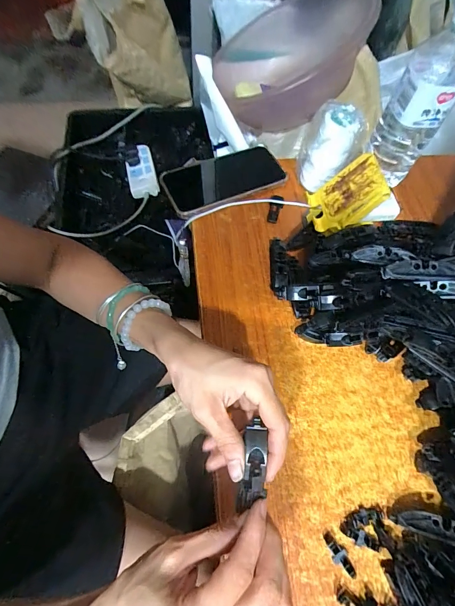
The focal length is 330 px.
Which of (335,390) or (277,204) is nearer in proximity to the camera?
(335,390)

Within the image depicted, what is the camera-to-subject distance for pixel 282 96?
2.443ft

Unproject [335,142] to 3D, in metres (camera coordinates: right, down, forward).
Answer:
(0.133, -0.197, 0.403)

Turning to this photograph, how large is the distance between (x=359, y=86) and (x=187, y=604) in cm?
79.0

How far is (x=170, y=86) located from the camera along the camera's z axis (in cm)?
93.1

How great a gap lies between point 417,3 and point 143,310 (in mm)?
1139

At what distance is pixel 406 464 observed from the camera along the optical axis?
1.052 feet

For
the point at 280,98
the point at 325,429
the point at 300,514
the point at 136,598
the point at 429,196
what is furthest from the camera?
the point at 280,98

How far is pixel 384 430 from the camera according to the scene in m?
0.334

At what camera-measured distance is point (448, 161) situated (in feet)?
1.728

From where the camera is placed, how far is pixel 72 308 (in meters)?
0.362

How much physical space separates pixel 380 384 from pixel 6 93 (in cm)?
202.4

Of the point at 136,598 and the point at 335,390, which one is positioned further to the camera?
the point at 335,390

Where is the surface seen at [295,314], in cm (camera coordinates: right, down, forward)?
(7.9, 1.3, 38.0)

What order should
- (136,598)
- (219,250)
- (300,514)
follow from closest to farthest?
(136,598), (300,514), (219,250)

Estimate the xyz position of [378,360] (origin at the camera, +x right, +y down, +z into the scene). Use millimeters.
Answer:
(168, 65, 366)

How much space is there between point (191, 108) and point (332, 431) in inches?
41.44

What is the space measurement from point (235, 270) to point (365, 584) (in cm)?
32.9

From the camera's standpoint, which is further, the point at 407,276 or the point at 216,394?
the point at 407,276

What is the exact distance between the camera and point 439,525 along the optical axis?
279 mm

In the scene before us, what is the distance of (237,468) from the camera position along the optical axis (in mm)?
233

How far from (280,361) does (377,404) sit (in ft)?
0.360

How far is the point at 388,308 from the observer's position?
0.334 meters
